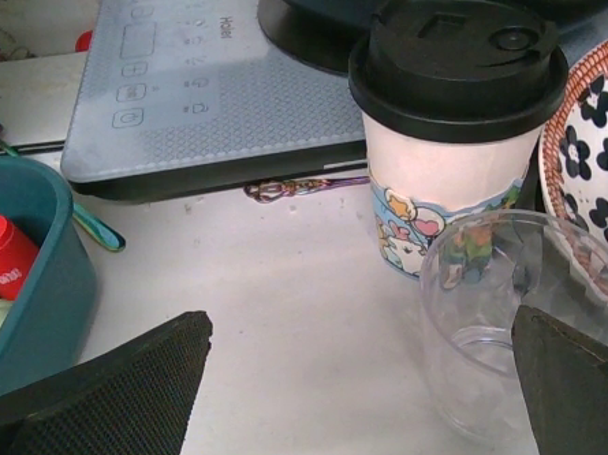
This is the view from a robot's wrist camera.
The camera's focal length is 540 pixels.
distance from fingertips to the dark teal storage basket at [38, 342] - 14.5 cm
